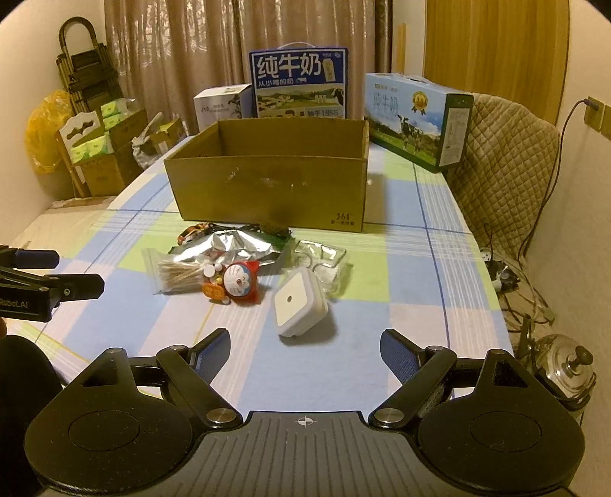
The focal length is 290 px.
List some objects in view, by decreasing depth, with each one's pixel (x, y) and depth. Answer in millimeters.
brown cardboard box: [163, 141], 1149 mm
brown cardboard box: [107, 175], 1133 mm
beige quilted chair: [499, 188], 734 mm
white cardboard box: [212, 105], 604 mm
blue milk carton box: [420, 120], 570 mm
blue milk carton box: [311, 82], 566 mm
brown cardboard box: [311, 172], 396 mm
clear plastic bag: [165, 275], 356 mm
red Doraemon toy: [240, 279], 337 mm
white square box: [300, 303], 295 mm

